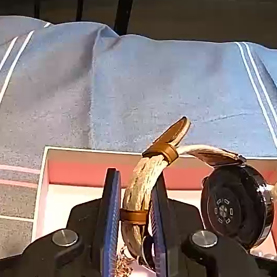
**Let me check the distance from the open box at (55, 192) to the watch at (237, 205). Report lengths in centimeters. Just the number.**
16.6

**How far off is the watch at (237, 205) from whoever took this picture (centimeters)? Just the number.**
13.3

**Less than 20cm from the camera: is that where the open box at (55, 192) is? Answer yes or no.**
no

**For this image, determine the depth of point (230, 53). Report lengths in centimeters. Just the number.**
41.5

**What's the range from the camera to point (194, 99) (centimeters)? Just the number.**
35.0

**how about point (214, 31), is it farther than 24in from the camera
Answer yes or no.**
yes

